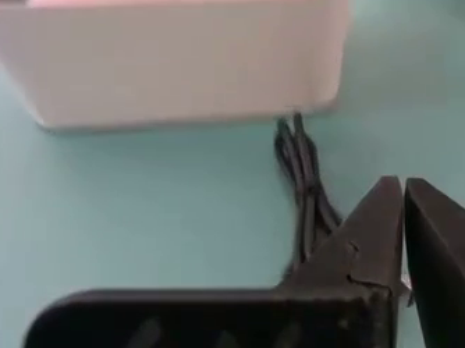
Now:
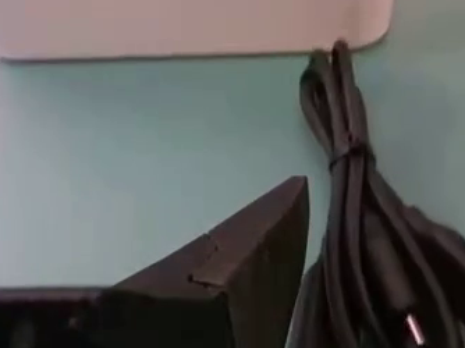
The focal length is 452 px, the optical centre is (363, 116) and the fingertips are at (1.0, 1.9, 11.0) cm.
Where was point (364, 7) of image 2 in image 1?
[317, 82]
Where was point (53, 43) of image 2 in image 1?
[90, 116]
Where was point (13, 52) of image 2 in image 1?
[58, 123]
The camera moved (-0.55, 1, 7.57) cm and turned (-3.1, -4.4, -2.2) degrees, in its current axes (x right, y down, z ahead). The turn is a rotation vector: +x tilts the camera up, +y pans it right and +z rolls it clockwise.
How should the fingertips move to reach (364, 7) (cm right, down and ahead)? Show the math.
In image 1: (317, 82)
Lens distortion: small
With the camera's turn undone = (317, 82) rotated by (3.1, 4.4, 2.2) degrees = (354, 56)
Shift in y = 56 - 7 = 49 px
Pixels from centre = 56 - 116 = -60 px
Depth = (focal length * move down - pixels from centre * move ahead) / shift = (452 * 1 - (-60) * 7.57) / 49 = (452 - (-454.2)) / 49 = 906.2 / 49 = 18.5 cm
Right of the camera = (x - centre x) * depth / focal length = (364 - 363) * 18.5 / 452 = 0.0 cm
Down from the camera = (y - centre y) * depth / focal length = (7 - 116) * 18.5 / 452 = -4.5 cm
From the fingertips = (right, down, depth) - fingertips = (0.0, -4.5, 18.5) - (1.0, 1.9, 11.0) = (-1.0, -6.4, 7.5) cm
Between the fingers? no
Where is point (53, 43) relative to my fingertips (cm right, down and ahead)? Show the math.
In image 1: (90, 116)
Lens distortion: small
With the camera's turn undone = (90, 116) rotated by (3.1, 4.4, 2.2) degrees = (136, 83)
Shift in x = 136 - 53 = 83 px
Pixels from centre = 136 - 363 = -227 px
Depth = (focal length * move right - pixels from centre * move ahead) / shift = (452 * (-0.55) - (-227) * 7.57) / 83 = (-248.6 - (-1718.39)) / 83 = 1469.79 / 83 = 17.7 cm
Right of the camera ~ -12.3 cm
Down from the camera ~ -2.9 cm
From the fingertips = (right, down, depth) - fingertips = (-12.3, -2.9, 17.7) - (1.0, 1.9, 11.0) = (-13.3, -4.8, 6.7) cm
Between the fingers? no
